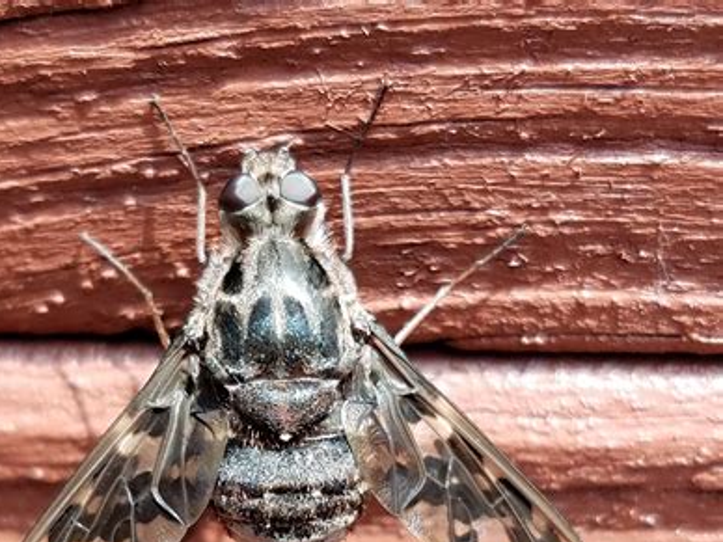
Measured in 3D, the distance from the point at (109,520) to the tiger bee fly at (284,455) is seven millimetres.
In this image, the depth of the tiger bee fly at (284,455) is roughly eighty-four millimetres.
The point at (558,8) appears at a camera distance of seventy-nine millimetres.
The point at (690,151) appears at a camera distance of eighty-two millimetres.
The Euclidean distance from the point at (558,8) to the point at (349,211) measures eleven millimetres.
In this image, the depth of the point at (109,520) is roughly eighty-four millimetres.
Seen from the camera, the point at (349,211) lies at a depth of eighty-three millimetres.
